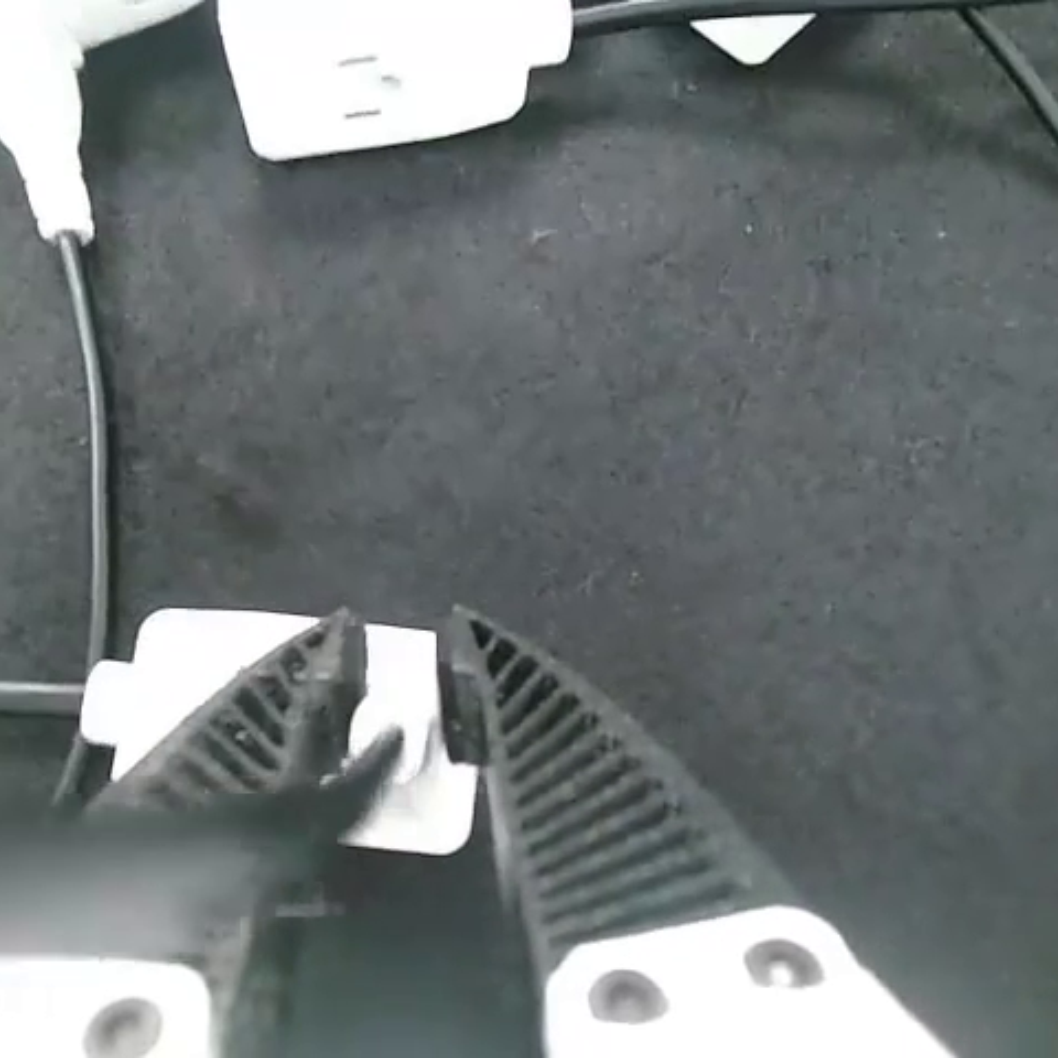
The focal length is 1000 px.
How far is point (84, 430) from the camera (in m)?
0.164
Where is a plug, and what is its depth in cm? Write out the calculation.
Pixel: (333, 76)
Edge pixels: (234, 80), (527, 80)
Size in pixels = 527 - 234 = 293 px
True size: about 4.8 cm
Depth = focal length * true size / size in pixels = 1000 * 4.8 / 293 = 16.4 cm
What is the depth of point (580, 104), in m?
0.180
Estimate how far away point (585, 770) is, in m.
0.099
